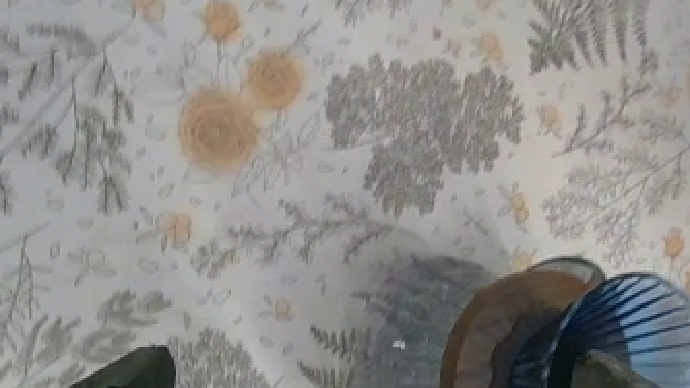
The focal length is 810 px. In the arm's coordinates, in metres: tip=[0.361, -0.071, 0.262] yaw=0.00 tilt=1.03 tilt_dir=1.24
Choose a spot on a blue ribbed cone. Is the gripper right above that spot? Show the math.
Blue ribbed cone: pixel (635, 318)
Spot straight below the gripper: (109, 342)
Offset right in the image ~ 0.186 m
Offset up in the image ~ 0.014 m
Image right, in the arm's axes = (cos(yaw), sin(yaw)) = (cos(0.00), sin(0.00)) = (1.000, 0.000)
Image up, in the arm's axes = (-sin(yaw), cos(yaw)) = (0.000, 1.000)
Move = offset right * image right + offset up * image up = 0.186 * (1.000, 0.000) + 0.014 * (0.000, 1.000) = (0.186, 0.014) m
Goal = tip + move = (0.361, -0.071) + (0.186, 0.014) = (0.547, -0.057) m
Distance to move = sqrt(0.186**2 + 0.014**2) = 0.187 m
Lined up (within 0.02 m)? 0.187 >= 0.02, so no
